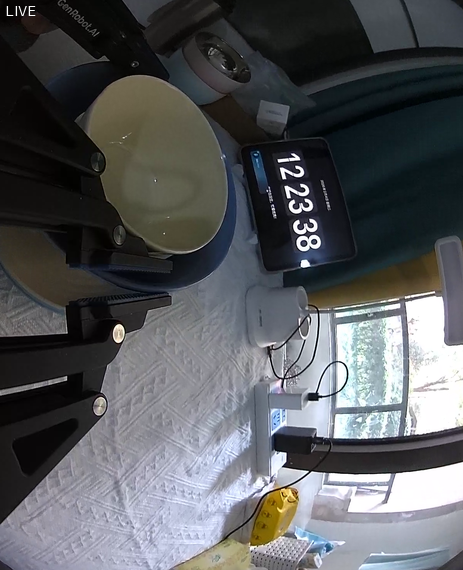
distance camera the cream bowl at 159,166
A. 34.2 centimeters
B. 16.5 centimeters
B.
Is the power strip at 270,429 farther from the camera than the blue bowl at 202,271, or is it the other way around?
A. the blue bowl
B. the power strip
B.
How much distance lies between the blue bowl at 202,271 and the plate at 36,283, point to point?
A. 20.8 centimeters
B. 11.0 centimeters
B.
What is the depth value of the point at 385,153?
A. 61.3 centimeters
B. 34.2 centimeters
B.
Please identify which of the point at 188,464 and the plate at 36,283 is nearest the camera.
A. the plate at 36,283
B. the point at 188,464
A.
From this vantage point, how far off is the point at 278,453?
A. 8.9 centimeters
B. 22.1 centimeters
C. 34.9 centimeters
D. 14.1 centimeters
C.
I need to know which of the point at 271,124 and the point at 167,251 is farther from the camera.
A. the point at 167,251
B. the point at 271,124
B.
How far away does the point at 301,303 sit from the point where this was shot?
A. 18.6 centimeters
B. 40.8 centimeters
B.
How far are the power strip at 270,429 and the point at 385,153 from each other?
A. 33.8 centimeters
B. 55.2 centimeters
B.
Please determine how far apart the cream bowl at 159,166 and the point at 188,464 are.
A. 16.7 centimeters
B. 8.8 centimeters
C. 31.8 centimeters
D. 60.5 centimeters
C.
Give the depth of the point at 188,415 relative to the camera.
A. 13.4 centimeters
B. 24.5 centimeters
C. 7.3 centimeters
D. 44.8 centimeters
B.
